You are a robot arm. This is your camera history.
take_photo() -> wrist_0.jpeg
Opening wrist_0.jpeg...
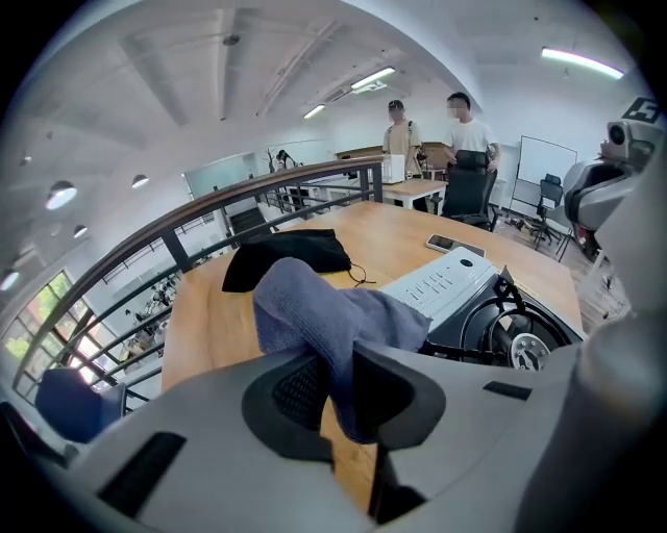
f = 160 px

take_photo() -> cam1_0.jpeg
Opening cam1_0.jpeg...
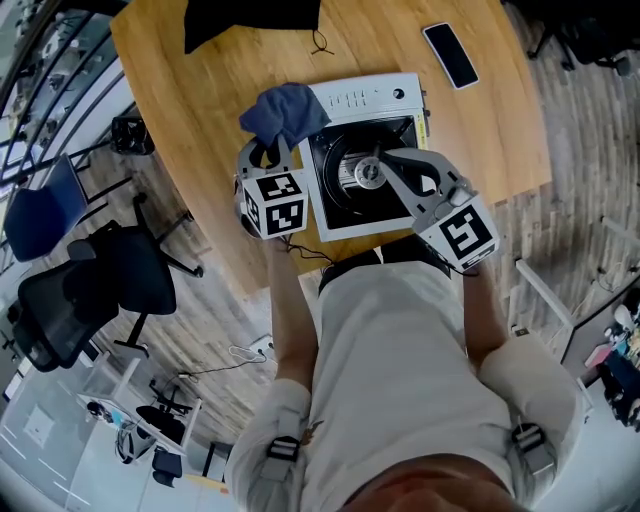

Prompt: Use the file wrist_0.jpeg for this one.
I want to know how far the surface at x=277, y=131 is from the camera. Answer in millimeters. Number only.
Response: 4388

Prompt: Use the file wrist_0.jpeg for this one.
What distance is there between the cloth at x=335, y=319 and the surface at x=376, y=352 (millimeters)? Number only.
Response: 32

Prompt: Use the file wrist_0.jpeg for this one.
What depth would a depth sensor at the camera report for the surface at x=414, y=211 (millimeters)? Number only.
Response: 638

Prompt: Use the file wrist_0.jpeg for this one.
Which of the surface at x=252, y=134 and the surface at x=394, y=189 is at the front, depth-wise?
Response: surface at x=394, y=189

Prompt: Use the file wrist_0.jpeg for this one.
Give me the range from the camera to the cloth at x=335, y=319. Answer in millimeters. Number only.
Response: 95

